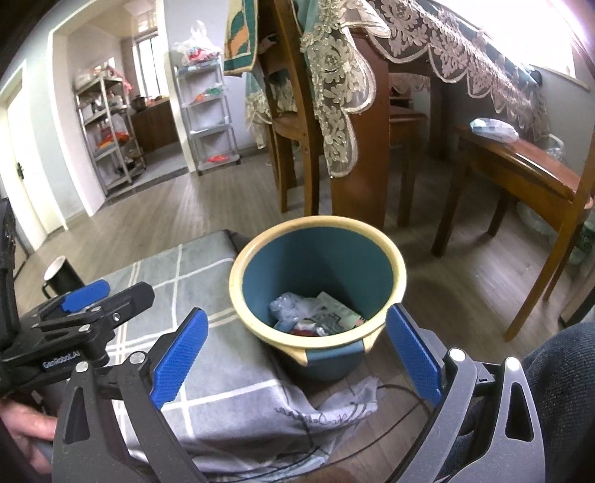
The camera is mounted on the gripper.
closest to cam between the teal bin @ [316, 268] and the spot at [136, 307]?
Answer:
the spot at [136, 307]
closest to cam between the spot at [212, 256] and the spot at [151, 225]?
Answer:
the spot at [212, 256]
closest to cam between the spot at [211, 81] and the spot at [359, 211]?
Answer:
the spot at [359, 211]
